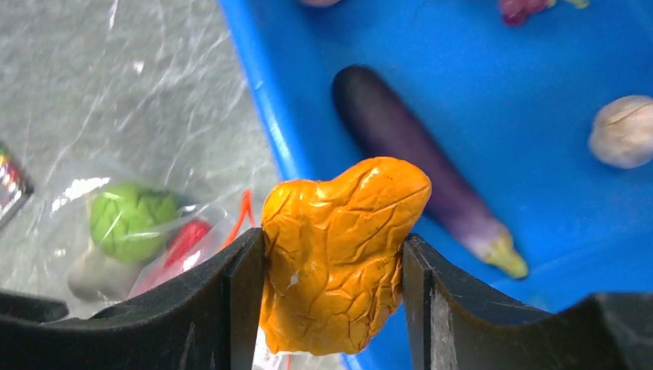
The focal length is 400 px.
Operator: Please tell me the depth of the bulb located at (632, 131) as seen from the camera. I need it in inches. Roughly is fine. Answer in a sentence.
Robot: The bulb located at (632, 131) appears at a camera distance of 10 inches.
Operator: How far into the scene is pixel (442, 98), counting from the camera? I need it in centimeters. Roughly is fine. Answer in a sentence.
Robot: The camera is separated from pixel (442, 98) by 32 centimeters.
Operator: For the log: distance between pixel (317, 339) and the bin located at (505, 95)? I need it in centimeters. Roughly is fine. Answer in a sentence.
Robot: Measured in 3D, the distance from pixel (317, 339) to the bin located at (505, 95) is 25 centimeters.
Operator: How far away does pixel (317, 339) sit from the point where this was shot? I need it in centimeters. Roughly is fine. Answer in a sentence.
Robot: Looking through the camera, pixel (317, 339) is about 14 centimeters away.
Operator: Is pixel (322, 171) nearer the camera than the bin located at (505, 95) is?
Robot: Yes
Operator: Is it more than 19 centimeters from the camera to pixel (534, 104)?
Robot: Yes
